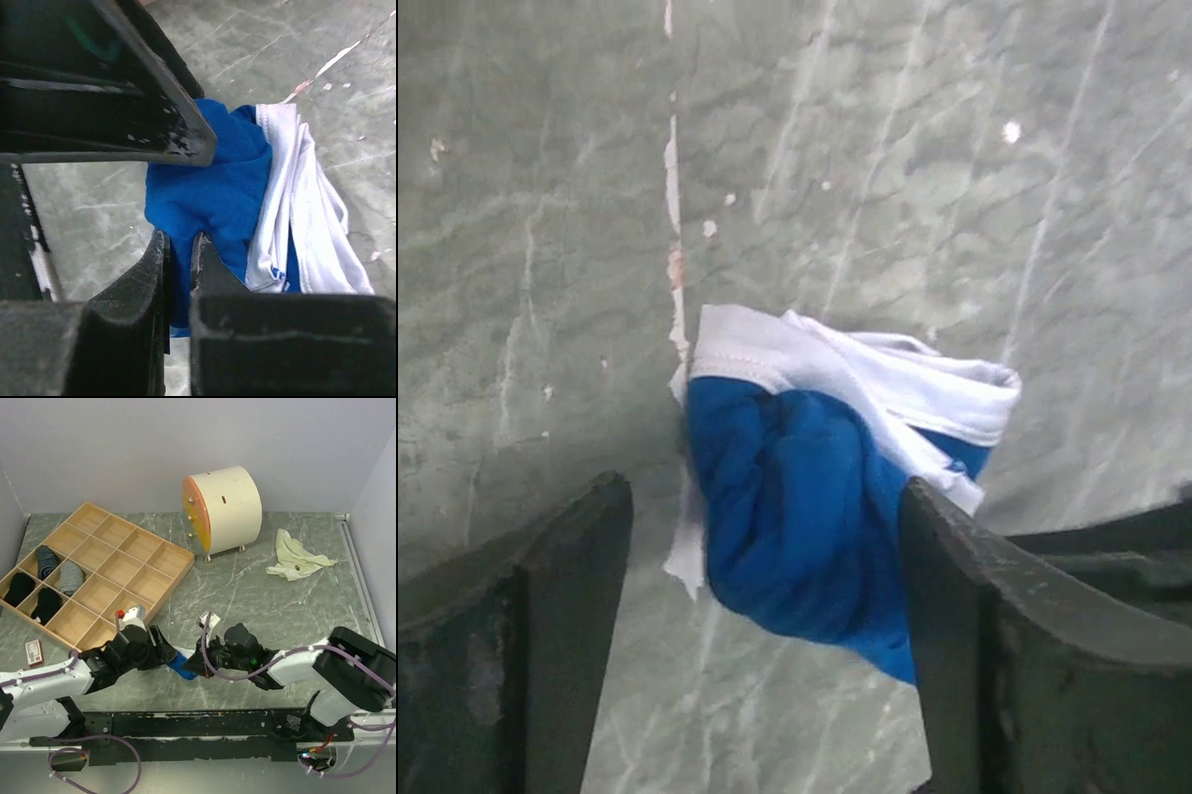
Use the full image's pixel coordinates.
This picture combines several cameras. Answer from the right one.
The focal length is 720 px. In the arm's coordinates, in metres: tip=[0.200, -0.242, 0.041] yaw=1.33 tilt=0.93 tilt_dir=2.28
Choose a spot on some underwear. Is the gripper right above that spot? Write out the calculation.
Underwear: pixel (814, 497)
Spot straight below the gripper: (762, 485)
Offset right in the image ≈ 0.007 m
Offset up in the image ≈ -0.001 m
Image right, in the arm's axes = (cos(yaw), sin(yaw)) = (cos(1.33), sin(1.33)) = (0.238, 0.971)
Image up, in the arm's axes = (-sin(yaw), cos(yaw)) = (-0.971, 0.238)
Move = offset right × image right + offset up × image up = 0.007 × (0.238, 0.971) + (-0.001) × (-0.971, 0.238) = (0.003, 0.007) m
Goal = tip + move = (0.200, -0.242) + (0.003, 0.007) = (0.203, -0.235) m
Distance to move = √(0.003² + 0.007²) = 0.008 m
Lined up (within 0.02 m)? 0.008 < 0.02, so yes
